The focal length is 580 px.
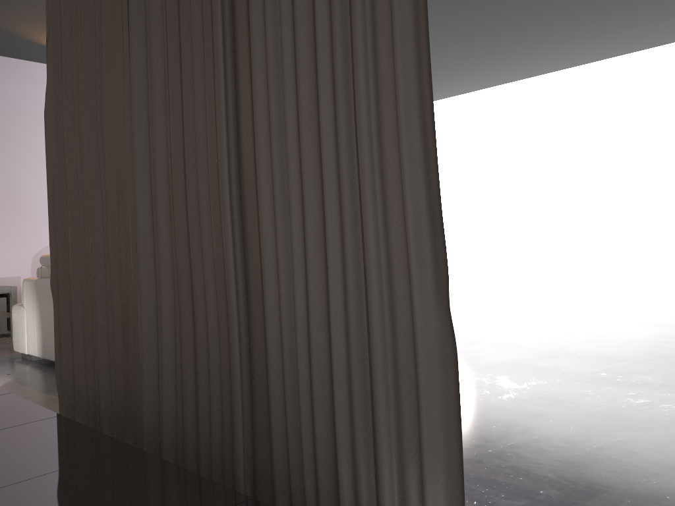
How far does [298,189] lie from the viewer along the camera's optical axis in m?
1.34

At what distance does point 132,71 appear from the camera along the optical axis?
1.88 m

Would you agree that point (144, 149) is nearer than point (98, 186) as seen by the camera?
Yes

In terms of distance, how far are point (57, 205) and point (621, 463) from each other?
7.62ft

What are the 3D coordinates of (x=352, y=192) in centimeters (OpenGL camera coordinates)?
(3, 7, -125)

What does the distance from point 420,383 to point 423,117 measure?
50 cm

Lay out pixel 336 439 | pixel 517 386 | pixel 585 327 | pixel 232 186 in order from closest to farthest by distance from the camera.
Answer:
pixel 336 439 → pixel 232 186 → pixel 517 386 → pixel 585 327

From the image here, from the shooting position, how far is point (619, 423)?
2.49 m

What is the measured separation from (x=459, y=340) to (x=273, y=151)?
11.9 ft

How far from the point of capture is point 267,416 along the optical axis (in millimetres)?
1452

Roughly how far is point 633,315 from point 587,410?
338 centimetres

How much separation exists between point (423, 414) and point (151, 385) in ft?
3.50

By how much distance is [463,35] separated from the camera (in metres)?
6.28

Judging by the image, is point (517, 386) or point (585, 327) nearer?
point (517, 386)

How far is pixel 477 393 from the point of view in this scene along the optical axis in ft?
10.1

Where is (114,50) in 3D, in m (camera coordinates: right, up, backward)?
(-0.77, 0.60, -2.00)

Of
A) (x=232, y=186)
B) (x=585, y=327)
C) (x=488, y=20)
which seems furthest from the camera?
(x=488, y=20)

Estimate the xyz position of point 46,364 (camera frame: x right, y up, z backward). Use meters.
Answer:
(-2.27, -1.09, -4.55)

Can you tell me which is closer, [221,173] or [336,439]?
[336,439]

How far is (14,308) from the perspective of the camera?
4.85 m

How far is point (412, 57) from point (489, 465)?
161 centimetres

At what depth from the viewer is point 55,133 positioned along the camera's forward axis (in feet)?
7.65

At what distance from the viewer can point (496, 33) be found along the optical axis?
627cm
